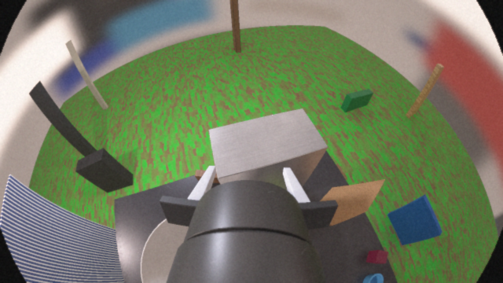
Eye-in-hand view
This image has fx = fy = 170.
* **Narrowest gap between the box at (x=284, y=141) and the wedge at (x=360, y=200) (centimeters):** 4
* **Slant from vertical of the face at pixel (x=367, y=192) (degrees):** 22
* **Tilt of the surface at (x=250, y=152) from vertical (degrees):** 90
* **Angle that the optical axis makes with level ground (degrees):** 54
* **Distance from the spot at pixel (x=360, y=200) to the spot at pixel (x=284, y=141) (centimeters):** 16
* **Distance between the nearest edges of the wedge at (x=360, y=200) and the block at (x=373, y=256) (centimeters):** 11
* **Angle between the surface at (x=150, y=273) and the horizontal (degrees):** 58
